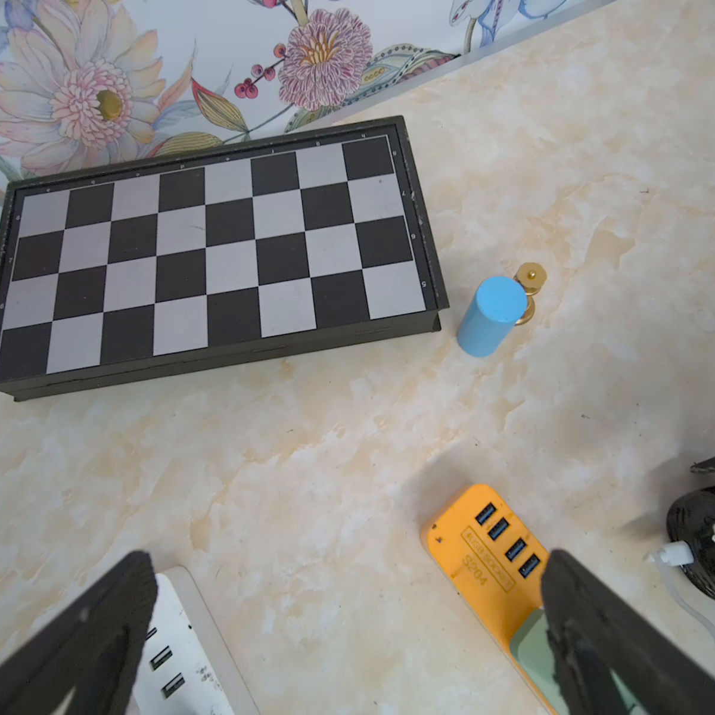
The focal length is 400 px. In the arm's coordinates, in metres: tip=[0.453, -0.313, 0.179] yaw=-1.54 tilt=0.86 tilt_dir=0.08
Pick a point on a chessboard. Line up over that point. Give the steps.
Chessboard: at (249, 251)
Going straight down, the gripper lands at: (365, 545)
Gap right in the image ~ -0.078 m
Gap up in the image ~ 0.177 m
Image right, in the arm's axes = (cos(yaw), sin(yaw)) = (cos(-1.54), sin(-1.54)) = (0.031, -1.000)
Image up, in the arm's axes = (-sin(yaw), cos(yaw)) = (1.000, 0.031)
Move = gap right * image right + gap up * image up = -0.078 * (0.031, -1.000) + 0.177 * (1.000, 0.031) = (0.175, 0.083) m
Target = tip + move = (0.453, -0.313) + (0.175, 0.083) = (0.628, -0.230) m
Length of the move = sqrt(0.175**2 + 0.083**2) = 0.194 m
Already lined up (within 0.02 m)? 0.194 >= 0.02, so no
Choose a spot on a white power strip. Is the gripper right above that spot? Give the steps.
White power strip: at (190, 681)
Going straight down, the gripper lands at: (365, 545)
Gap right in the image ~ -0.092 m
Gap up in the image ~ -0.060 m
Image right, in the arm's axes = (cos(yaw), sin(yaw)) = (cos(-1.54), sin(-1.54)) = (0.031, -1.000)
Image up, in the arm's axes = (-sin(yaw), cos(yaw)) = (1.000, 0.031)
Move = gap right * image right + gap up * image up = -0.092 * (0.031, -1.000) + (-0.060) * (1.000, 0.031) = (-0.063, 0.090) m
Target = tip + move = (0.453, -0.313) + (-0.063, 0.090) = (0.390, -0.223) m
Length of the move = sqrt((-0.063)**2 + 0.090**2) = 0.110 m
Lined up (within 0.02 m)? 0.110 >= 0.02, so no
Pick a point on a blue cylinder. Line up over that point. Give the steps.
Blue cylinder: at (500, 301)
Going straight down, the gripper lands at: (365, 545)
Gap right in the image ~ 0.082 m
Gap up in the image ~ 0.124 m
Image right, in the arm's axes = (cos(yaw), sin(yaw)) = (cos(-1.54), sin(-1.54)) = (0.031, -1.000)
Image up, in the arm's axes = (-sin(yaw), cos(yaw)) = (1.000, 0.031)
Move = gap right * image right + gap up * image up = 0.082 * (0.031, -1.000) + 0.124 * (1.000, 0.031) = (0.127, -0.078) m
Target = tip + move = (0.453, -0.313) + (0.127, -0.078) = (0.580, -0.391) m
Length of the move = sqrt(0.127**2 + (-0.078)**2) = 0.149 m
Already lined up (within 0.02 m)? 0.149 >= 0.02, so no
